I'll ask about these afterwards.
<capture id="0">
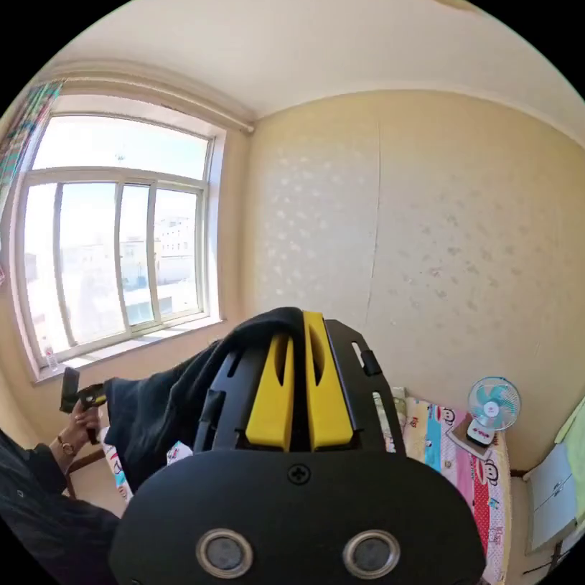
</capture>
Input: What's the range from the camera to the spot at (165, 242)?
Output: In camera coordinates, the spot at (165, 242) has a depth of 5.4 ft.
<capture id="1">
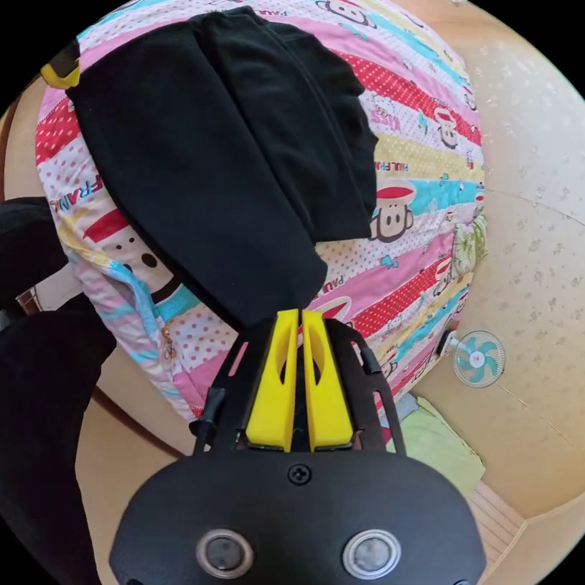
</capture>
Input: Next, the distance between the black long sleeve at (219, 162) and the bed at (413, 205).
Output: The Euclidean distance from the black long sleeve at (219, 162) to the bed at (413, 205) measures 1.6 ft.
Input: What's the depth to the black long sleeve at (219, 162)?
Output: By my estimate, the black long sleeve at (219, 162) is 0.7 ft from the camera.
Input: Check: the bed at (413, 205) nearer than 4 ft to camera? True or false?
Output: True
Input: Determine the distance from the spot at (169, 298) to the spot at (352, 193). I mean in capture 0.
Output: The spot at (169, 298) and the spot at (352, 193) sit about 5.9 ft from each other.
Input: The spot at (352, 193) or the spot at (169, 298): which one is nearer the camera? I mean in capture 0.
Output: Depth-wise, of the spot at (352, 193) and the spot at (169, 298), the nearer is the spot at (352, 193).
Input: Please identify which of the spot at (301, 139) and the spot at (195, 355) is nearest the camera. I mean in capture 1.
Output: Of the spot at (301, 139) and the spot at (195, 355), the one in front from the camera's view is the spot at (301, 139).
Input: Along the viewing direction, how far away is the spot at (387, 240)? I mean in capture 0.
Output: Measured from the camera, the spot at (387, 240) is 4.0 ft away.
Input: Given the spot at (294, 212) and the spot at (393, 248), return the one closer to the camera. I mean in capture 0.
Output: Depth-wise, of the spot at (294, 212) and the spot at (393, 248), the nearer is the spot at (393, 248).
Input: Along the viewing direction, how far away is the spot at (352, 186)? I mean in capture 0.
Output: From the lens, the spot at (352, 186) is about 4.3 ft away.
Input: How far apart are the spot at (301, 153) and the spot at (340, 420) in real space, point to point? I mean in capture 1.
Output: The distance from the spot at (301, 153) to the spot at (340, 420) is 1.0 ft.
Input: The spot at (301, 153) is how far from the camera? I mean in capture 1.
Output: The depth of the spot at (301, 153) is 0.8 ft.
